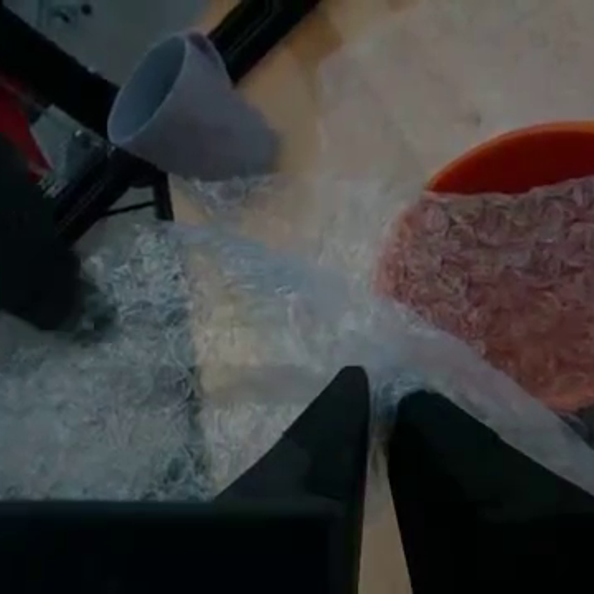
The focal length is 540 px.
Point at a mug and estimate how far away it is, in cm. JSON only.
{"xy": [183, 122], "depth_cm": 37.7}
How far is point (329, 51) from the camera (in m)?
0.442
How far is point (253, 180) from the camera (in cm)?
43.1
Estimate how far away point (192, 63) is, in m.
0.374
